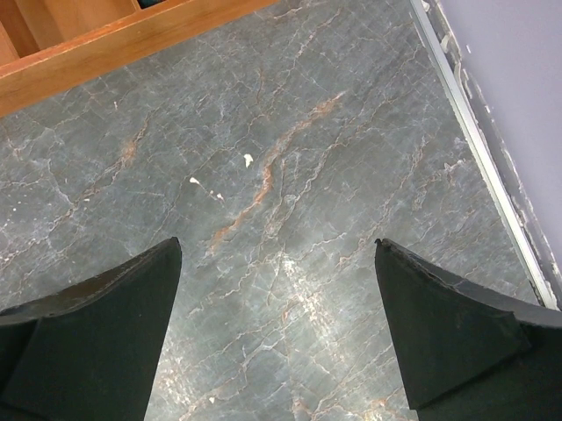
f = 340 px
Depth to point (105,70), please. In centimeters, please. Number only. 26.6
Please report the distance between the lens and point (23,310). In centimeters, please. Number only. 7.7
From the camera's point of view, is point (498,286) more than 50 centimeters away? No
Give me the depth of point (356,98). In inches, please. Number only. 11.6
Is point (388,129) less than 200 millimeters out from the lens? No
